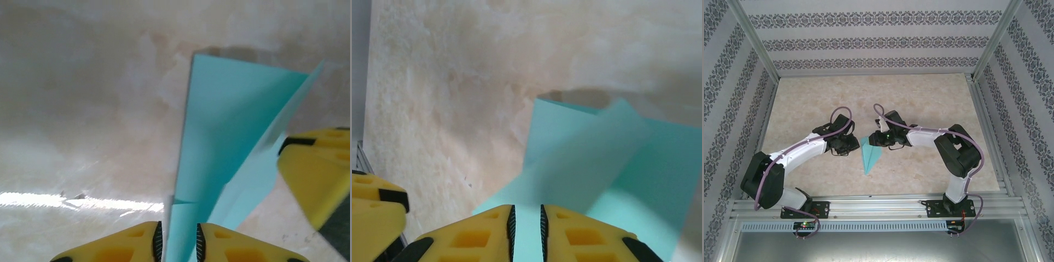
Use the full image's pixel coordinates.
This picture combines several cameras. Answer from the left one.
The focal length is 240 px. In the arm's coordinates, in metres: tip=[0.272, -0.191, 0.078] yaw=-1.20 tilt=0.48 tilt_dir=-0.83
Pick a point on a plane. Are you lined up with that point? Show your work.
Plane: pixel (224, 139)
Going straight down, the gripper lands at: (134, 173)
Offset right in the picture ≈ 0.065 m
Offset up in the picture ≈ 0.016 m
Picture right, in the arm's axes = (cos(yaw), sin(yaw)) = (cos(-1.20), sin(-1.20)) = (0.362, -0.932)
Picture up, in the arm's axes = (-sin(yaw), cos(yaw)) = (0.932, 0.362)
Move = offset right × picture right + offset up × picture up = 0.065 × (0.362, -0.932) + 0.016 × (0.932, 0.362) = (0.038, -0.055) m
Target = tip + move = (0.272, -0.191) + (0.038, -0.055) = (0.310, -0.246) m
Distance to move = √(0.038² + (-0.055)²) = 0.067 m
Lined up (within 0.02 m)? 0.067 ≥ 0.02, so no
